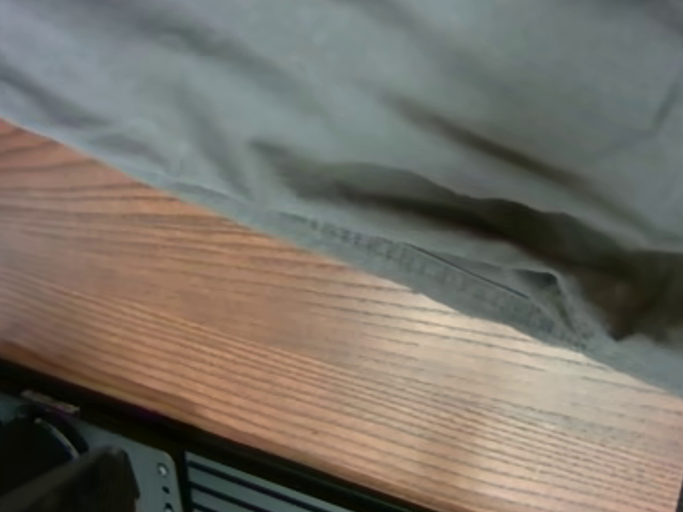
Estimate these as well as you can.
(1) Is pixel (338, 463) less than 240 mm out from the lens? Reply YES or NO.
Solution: NO
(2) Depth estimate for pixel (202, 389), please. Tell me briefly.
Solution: The depth is 375 mm.
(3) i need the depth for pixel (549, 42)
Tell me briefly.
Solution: 206 mm, roughly.
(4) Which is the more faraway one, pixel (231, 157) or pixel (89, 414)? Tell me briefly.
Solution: Pixel (89, 414), I'd say.
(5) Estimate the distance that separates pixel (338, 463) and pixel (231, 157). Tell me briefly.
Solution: 190 mm or so.
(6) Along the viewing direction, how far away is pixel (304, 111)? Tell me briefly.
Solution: About 261 mm from the camera.
